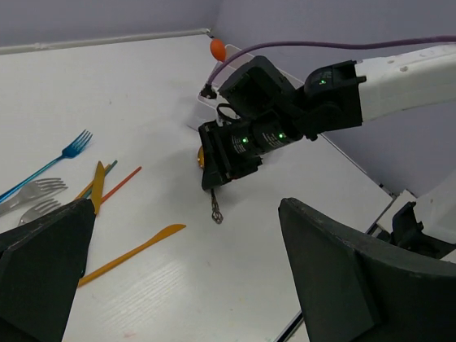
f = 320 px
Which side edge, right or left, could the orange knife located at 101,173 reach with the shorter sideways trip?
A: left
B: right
A: left
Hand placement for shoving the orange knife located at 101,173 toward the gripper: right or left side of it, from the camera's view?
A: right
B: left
B: left
